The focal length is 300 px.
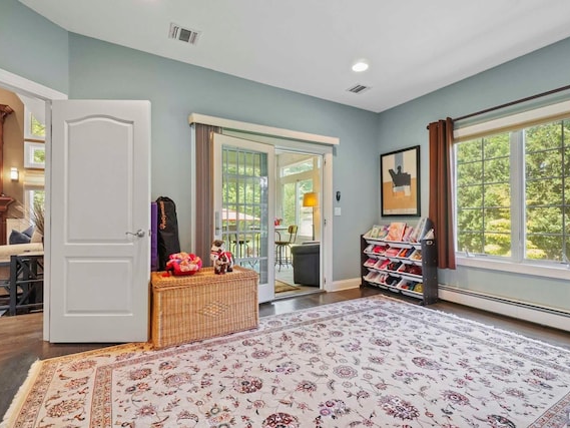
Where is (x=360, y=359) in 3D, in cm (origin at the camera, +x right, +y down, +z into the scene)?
(57, 109, 224)

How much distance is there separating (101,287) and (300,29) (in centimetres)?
288

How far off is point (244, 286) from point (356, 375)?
4.28ft

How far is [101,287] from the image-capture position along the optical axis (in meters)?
2.60

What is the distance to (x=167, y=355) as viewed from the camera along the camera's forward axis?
92.7 inches

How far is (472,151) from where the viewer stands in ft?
12.2

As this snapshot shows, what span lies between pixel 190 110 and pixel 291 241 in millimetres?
5175

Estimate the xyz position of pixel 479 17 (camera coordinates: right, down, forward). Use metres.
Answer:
(1.68, -1.69, 2.55)

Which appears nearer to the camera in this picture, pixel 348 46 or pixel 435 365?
pixel 435 365

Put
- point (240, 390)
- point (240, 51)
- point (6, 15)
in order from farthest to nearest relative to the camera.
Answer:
point (240, 51) > point (6, 15) > point (240, 390)

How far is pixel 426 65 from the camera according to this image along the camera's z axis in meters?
3.38

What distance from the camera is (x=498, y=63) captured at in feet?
10.9

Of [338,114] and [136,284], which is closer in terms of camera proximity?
[136,284]

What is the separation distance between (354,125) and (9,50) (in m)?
3.99

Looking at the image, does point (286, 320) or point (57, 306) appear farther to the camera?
point (286, 320)

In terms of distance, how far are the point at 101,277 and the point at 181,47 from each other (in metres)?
2.35

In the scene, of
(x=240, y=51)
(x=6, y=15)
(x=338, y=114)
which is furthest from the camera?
(x=338, y=114)

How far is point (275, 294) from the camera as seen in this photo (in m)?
4.21

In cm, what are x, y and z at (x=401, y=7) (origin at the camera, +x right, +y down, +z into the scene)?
(96, -170, 245)

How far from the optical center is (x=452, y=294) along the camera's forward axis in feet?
12.4

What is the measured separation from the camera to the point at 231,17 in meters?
2.60

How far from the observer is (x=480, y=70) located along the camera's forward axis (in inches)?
137

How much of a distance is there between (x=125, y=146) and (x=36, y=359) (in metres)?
1.78
